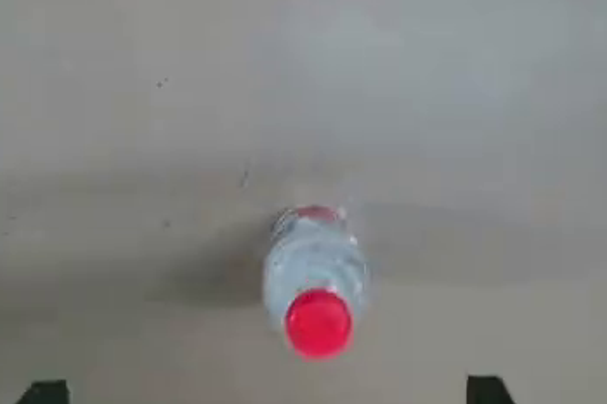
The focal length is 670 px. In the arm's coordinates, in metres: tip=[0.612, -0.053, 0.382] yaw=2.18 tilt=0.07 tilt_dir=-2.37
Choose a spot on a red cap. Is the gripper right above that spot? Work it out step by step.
Red cap: pixel (318, 318)
Going straight down, the gripper lands at: (307, 194)
Error right in the image ≈ 0.010 m
Error up in the image ≈ -0.033 m
Image right, in the arm's axes = (cos(yaw), sin(yaw)) = (cos(2.18), sin(2.18)) = (-0.572, 0.820)
Image up, in the arm's axes = (-sin(yaw), cos(yaw)) = (-0.820, -0.572)
Move = error right * image right + error up * image up = 0.010 * (-0.572, 0.820) + (-0.033) * (-0.820, -0.572) = (0.021, 0.027) m
Goal = tip + move = (0.612, -0.053) + (0.021, 0.027) = (0.633, -0.026) m
Distance to move = sqrt(0.021^2 + 0.027^2) = 0.034 m
Lined up (within 0.02 m)? 0.034 >= 0.02, so no
